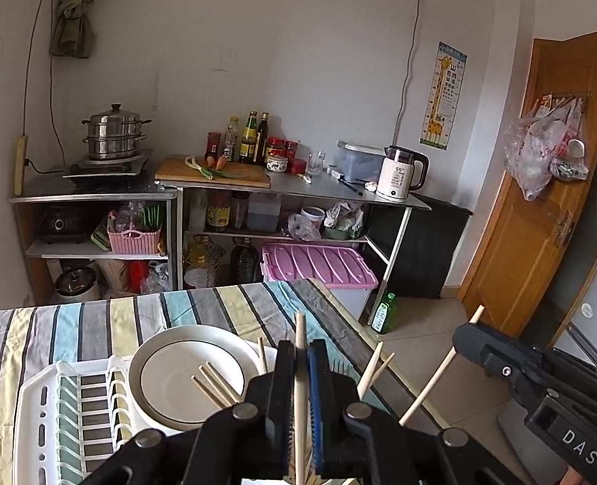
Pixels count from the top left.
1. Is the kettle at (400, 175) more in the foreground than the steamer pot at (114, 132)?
No.
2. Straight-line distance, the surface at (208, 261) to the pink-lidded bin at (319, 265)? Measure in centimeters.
53.8
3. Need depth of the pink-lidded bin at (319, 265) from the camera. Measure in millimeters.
1517
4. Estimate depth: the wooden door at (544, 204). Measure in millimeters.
1237
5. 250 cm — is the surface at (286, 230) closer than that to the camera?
Yes.
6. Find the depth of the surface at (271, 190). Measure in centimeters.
116.6
